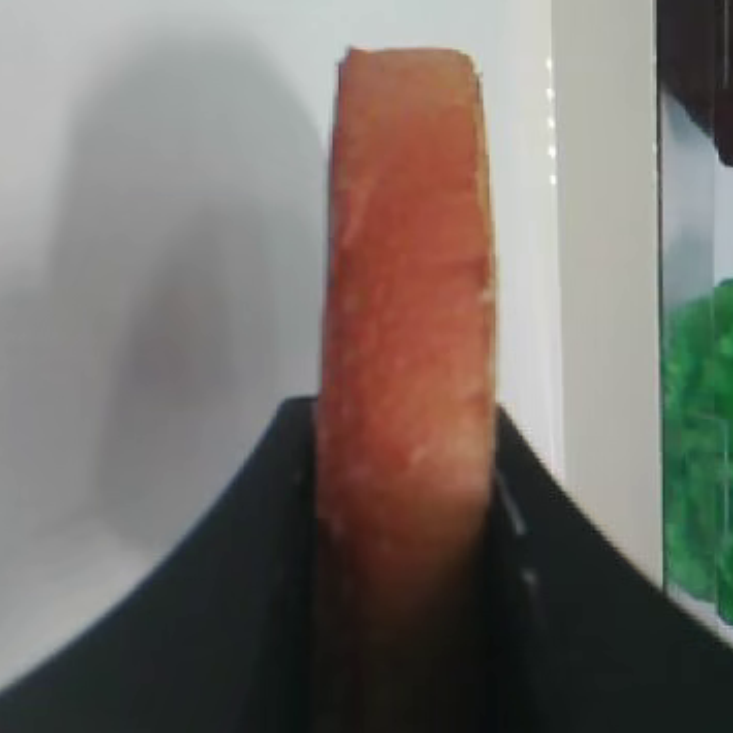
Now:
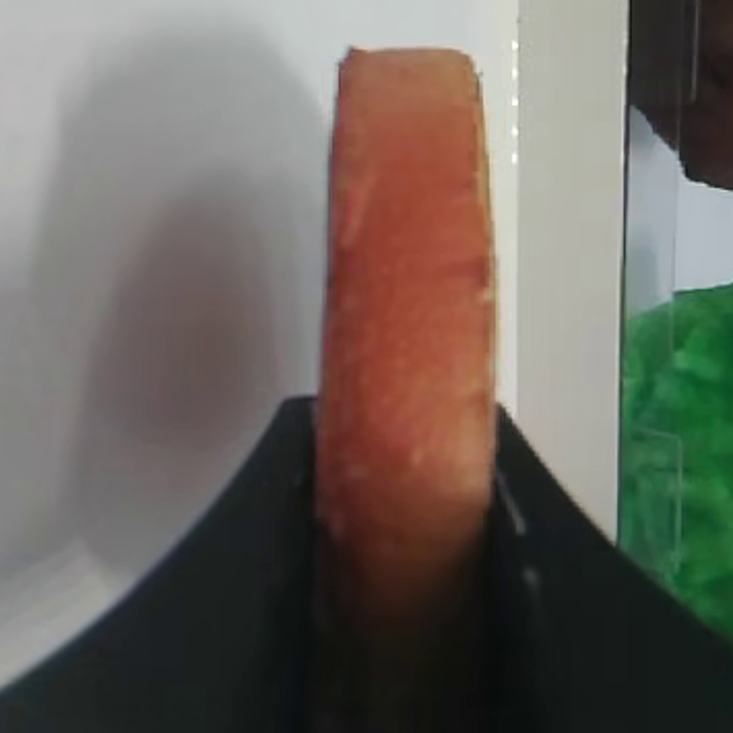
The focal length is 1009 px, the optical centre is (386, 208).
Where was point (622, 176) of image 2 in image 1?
[655, 164]
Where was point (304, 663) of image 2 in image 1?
on the gripper
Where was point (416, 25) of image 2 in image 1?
[442, 20]
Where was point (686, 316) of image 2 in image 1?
[732, 304]
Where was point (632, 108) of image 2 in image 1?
[667, 97]
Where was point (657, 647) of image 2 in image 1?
on the gripper
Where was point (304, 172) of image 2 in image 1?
hidden
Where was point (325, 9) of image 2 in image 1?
[351, 5]
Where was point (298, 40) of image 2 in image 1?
[326, 33]
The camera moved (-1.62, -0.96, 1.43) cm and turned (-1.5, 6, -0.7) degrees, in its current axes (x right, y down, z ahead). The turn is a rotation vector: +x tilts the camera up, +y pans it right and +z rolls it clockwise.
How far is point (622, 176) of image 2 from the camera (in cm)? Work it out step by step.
In image 1: (655, 164)
Lens distortion: small
Without the rotation = (655, 164) rotated by (1.5, -6, 0.7) degrees = (545, 141)
Shift in x = 545 - 622 = -77 px
Pixels from centre = 545 - 386 = 159 px
Depth = (focal length * move right - pixels from centre * move ahead) / shift = (1009 * (-1.62) - 159 * 1.43) / (-77) = (-1634.58 - 227.37) / (-77) = -1861.95 / (-77) = 24.2 cm
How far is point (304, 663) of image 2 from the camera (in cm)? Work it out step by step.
In image 1: it moves with the camera, so can't triangulate
Estimated depth ≈ 8.8 cm
